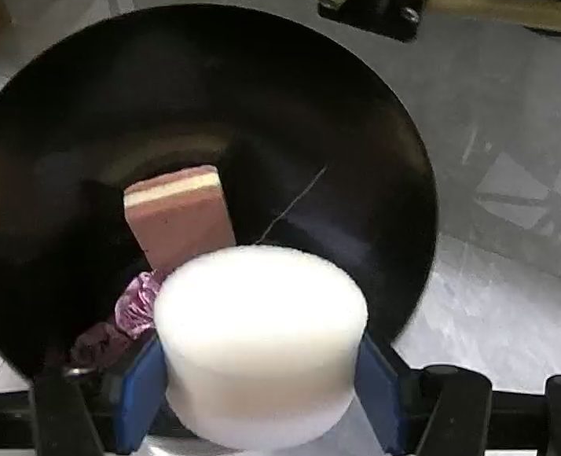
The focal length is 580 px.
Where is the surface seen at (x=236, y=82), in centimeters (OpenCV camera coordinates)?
(-2.7, -8.9, 34.8)

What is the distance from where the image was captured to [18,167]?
0.291 m

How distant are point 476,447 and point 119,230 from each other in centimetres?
40.4

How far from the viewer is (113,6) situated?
2.149ft

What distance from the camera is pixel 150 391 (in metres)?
0.119

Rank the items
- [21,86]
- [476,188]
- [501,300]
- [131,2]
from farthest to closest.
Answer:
1. [131,2]
2. [476,188]
3. [501,300]
4. [21,86]

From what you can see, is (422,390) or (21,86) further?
(21,86)

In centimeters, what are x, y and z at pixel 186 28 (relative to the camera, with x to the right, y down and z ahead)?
(-5.1, -10.9, 30.5)

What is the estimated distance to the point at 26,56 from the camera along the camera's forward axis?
61.1cm

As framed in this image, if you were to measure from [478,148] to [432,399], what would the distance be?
0.565 metres

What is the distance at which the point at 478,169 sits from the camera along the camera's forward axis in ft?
1.987

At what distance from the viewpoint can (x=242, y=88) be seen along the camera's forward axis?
0.353 metres

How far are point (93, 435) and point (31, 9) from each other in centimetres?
70.4

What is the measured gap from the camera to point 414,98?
25.08 inches

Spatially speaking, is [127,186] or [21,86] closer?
[21,86]

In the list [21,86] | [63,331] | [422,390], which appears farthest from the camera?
[63,331]

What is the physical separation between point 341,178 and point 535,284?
31.2 centimetres

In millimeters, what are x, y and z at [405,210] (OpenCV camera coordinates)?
(62, -8, 283)

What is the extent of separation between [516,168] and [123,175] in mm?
428

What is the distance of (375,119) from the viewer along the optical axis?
296 mm

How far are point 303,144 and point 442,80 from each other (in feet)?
1.171

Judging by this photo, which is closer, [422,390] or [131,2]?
[422,390]

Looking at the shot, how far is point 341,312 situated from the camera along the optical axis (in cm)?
14.0
